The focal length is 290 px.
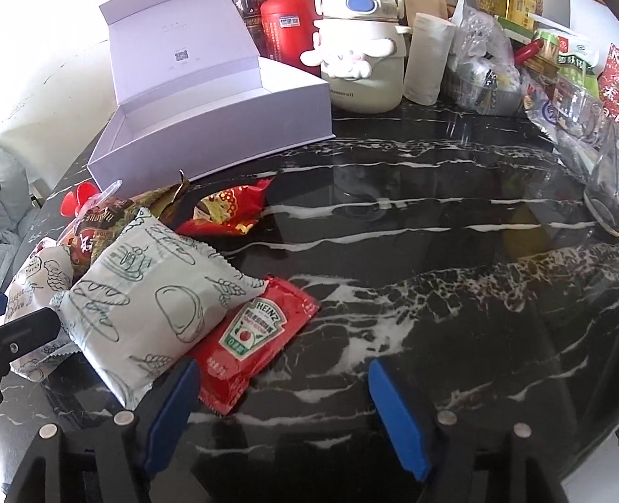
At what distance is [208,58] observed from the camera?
0.338 meters

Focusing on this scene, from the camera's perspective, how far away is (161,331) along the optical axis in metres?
0.103

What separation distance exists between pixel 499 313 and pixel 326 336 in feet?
0.343

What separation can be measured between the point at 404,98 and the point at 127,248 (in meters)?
0.390

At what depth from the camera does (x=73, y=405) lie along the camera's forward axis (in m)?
0.109

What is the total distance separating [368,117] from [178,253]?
0.890 feet

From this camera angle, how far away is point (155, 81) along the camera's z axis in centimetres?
32.1

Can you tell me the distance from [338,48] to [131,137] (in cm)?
30.1

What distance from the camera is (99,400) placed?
114 mm

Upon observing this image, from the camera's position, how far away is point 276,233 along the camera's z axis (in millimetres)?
187

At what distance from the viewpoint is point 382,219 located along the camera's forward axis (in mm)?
191

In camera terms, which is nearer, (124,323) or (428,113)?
(124,323)

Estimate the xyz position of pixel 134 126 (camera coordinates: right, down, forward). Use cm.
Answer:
(-25.7, -20.0, 34.4)

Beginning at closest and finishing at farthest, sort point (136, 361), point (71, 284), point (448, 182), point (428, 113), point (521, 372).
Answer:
point (136, 361), point (521, 372), point (71, 284), point (448, 182), point (428, 113)

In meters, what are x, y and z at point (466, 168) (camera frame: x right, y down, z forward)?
(0.148, -0.081, 0.232)

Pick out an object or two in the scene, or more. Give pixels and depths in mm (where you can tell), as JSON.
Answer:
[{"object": "open white box", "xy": [212, 117], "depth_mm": 205}, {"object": "Heinz ketchup sachet", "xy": [254, 339], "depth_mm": 131}, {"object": "red canister", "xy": [287, 28]}, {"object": "Cinnamoroll kettle", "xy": [356, 47], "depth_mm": 224}, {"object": "black marble table", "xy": [426, 251], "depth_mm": 170}]

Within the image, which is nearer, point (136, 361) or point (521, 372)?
point (136, 361)

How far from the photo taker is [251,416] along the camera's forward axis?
11.3cm
